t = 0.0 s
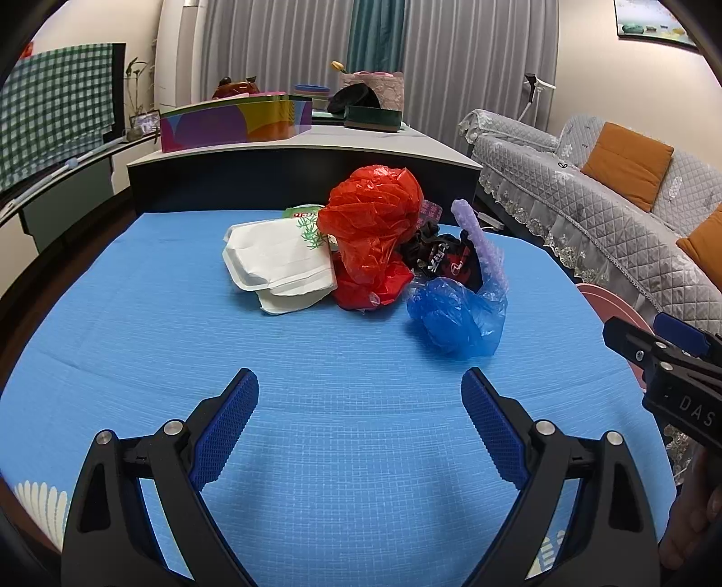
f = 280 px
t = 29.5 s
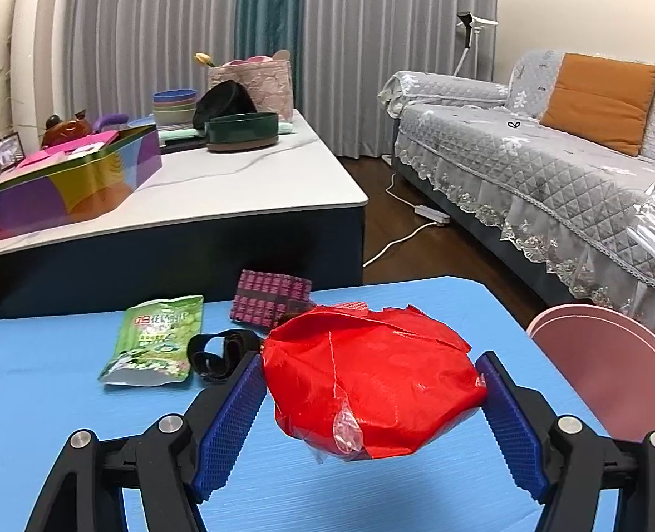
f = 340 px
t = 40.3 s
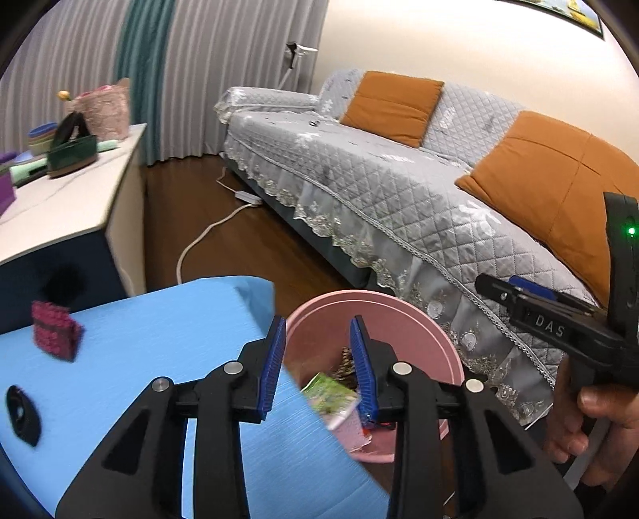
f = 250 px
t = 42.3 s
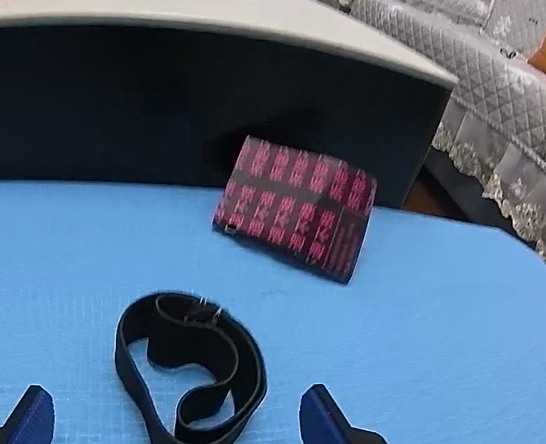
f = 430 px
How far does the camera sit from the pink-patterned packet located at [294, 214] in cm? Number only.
21.3

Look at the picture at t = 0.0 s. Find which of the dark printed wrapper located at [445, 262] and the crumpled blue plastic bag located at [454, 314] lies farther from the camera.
dark printed wrapper

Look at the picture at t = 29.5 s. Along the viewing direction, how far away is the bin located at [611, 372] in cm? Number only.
36.4

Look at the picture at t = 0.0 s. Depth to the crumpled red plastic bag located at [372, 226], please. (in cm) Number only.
19.9

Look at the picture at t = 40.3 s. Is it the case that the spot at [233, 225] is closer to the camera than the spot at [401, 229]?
no

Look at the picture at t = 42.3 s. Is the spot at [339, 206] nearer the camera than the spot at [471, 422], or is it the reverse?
spot at [471, 422]

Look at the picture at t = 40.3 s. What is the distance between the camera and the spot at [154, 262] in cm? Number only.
71.0

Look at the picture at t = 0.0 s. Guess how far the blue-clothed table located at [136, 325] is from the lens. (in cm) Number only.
19.0

